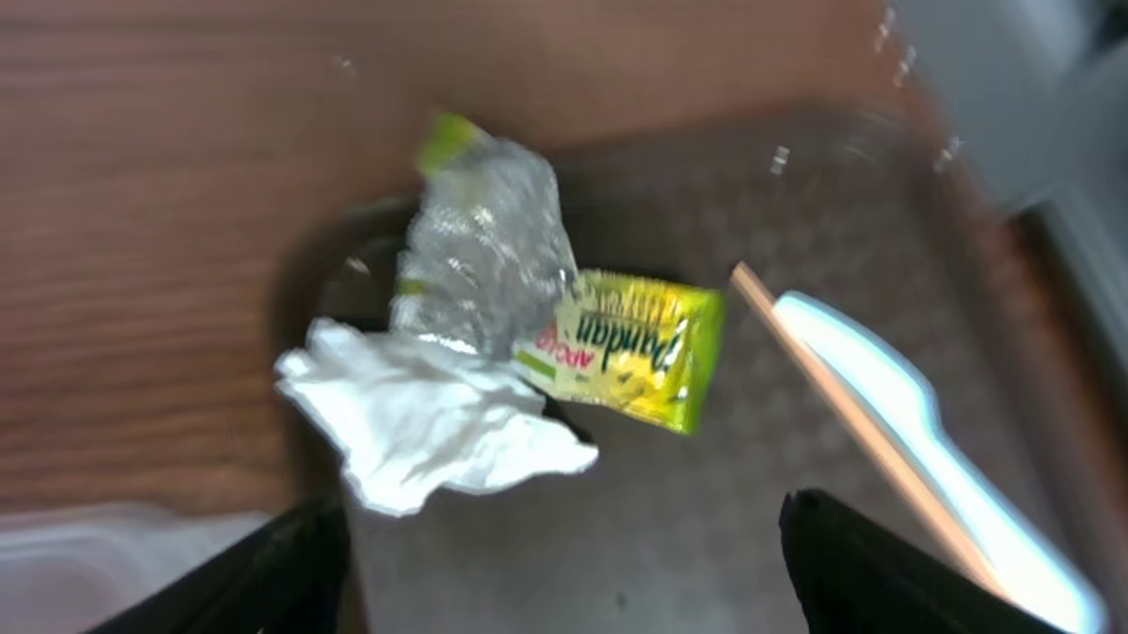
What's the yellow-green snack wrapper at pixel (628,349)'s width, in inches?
2.7 inches

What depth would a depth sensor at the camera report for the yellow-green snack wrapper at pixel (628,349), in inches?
8.9 inches

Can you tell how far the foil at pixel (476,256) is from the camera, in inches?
8.7 inches

